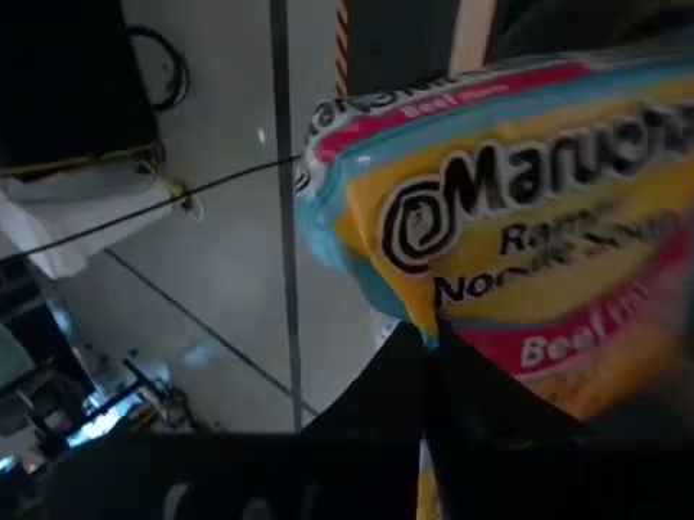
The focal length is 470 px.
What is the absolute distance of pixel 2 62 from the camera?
5.512 ft

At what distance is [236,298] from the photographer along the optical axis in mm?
2483

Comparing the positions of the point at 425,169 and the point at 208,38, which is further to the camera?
the point at 208,38

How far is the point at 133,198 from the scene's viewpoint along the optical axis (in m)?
2.312

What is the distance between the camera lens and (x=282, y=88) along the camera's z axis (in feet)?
5.037

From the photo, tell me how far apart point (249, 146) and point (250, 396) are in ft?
5.893

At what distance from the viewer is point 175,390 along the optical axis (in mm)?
4065

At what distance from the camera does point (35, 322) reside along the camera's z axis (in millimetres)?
4605

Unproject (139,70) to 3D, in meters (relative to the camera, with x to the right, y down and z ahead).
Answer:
(-0.836, -0.771, 1.970)

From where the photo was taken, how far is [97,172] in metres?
2.199

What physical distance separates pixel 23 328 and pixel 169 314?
7.271 feet

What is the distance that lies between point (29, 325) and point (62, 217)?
3147 millimetres

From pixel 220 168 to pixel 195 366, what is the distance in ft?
6.362

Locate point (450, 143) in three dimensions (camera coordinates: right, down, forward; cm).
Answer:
(2.0, -2.3, 9.1)

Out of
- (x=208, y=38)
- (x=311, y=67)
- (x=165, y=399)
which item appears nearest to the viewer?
(x=311, y=67)

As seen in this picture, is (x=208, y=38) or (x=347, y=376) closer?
(x=208, y=38)

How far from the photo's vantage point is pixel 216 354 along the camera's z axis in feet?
10.085
